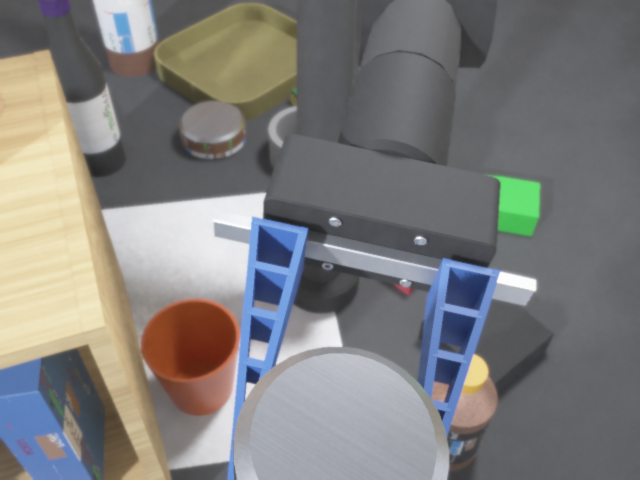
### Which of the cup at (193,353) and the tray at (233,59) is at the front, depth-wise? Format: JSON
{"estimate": "cup"}

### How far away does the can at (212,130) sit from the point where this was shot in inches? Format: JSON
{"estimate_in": 34.2}

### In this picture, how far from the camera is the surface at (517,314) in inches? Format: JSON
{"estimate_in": 27.2}

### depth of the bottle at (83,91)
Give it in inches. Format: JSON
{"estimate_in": 30.2}

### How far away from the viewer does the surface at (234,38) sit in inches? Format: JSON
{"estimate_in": 42.0}

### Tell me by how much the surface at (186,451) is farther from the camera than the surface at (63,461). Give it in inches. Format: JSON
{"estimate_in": 4.0}

